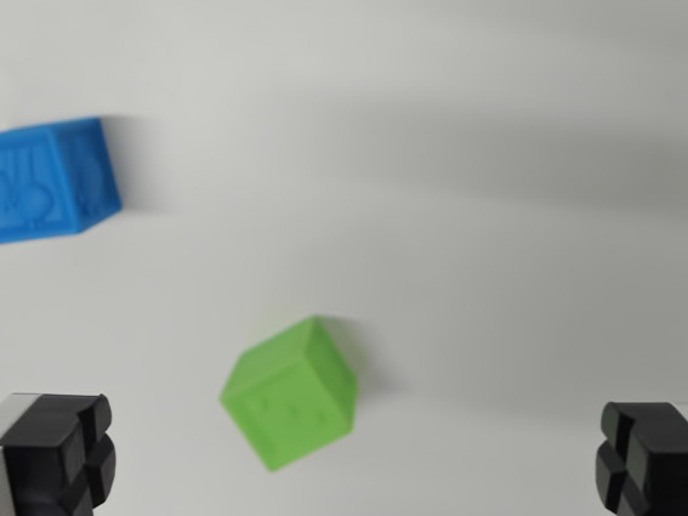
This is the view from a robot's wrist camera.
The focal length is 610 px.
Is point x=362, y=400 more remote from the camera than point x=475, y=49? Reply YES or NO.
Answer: YES.
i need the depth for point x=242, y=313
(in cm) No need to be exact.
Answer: 38
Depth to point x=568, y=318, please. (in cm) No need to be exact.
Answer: 37
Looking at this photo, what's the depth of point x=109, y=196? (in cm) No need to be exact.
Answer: 35
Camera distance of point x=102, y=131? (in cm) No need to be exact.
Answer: 35
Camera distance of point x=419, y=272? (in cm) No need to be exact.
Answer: 36
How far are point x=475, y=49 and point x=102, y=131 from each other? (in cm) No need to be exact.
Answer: 21
